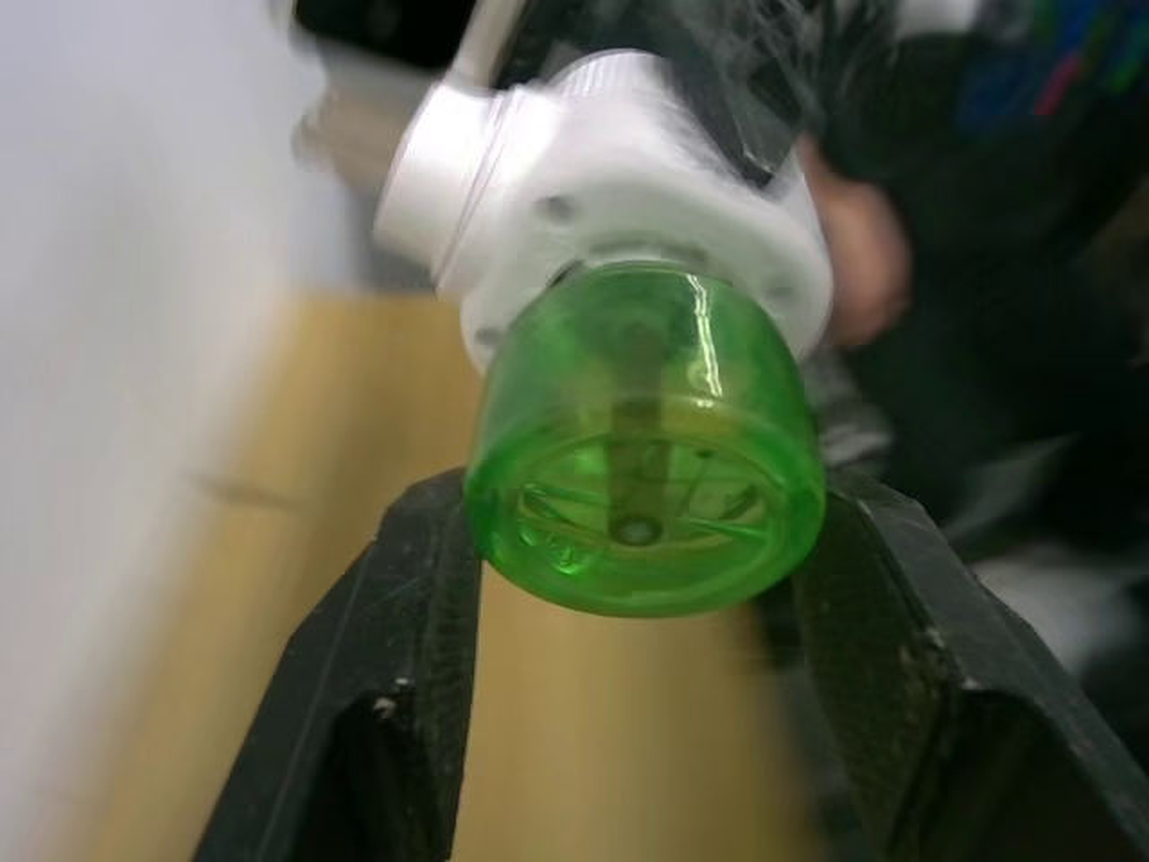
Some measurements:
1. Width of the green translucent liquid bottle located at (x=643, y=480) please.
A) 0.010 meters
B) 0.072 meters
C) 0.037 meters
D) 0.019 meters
C
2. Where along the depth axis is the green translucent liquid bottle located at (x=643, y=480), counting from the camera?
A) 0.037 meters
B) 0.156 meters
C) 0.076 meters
C
